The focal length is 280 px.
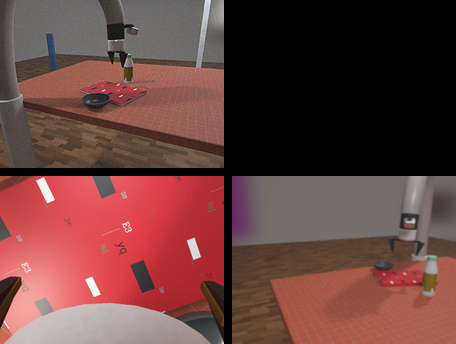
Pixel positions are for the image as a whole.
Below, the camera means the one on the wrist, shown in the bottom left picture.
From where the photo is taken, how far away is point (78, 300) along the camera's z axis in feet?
0.833

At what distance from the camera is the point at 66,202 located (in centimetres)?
21.6

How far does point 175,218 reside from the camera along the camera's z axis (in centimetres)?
22.5

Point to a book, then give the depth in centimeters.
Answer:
(116, 224), 22.5 centimeters

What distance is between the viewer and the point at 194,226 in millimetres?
229

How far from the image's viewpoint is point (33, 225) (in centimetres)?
22.3

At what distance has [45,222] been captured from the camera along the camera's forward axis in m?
0.222

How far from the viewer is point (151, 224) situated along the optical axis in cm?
22.7
